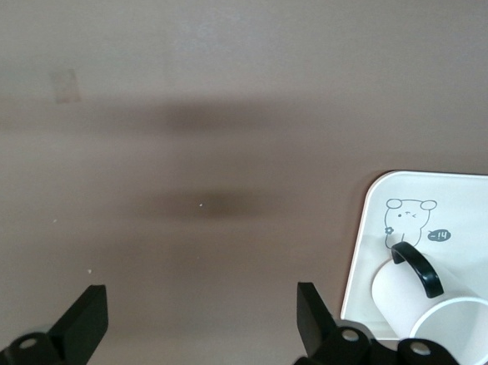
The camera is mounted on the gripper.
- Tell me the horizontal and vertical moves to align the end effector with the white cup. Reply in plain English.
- The sideways and vertical offset from the gripper's axis to the white cup is 27.0 cm right and 12.6 cm down.
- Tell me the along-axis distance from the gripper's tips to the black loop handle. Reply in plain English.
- Counting only the direction the gripper points, the black loop handle is ahead of the jaw tips by 16.0 cm.
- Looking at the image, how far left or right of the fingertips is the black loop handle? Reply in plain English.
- Lining my fingers up with the black loop handle takes a sideways move of 19.3 cm right.
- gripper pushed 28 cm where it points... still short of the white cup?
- Nope
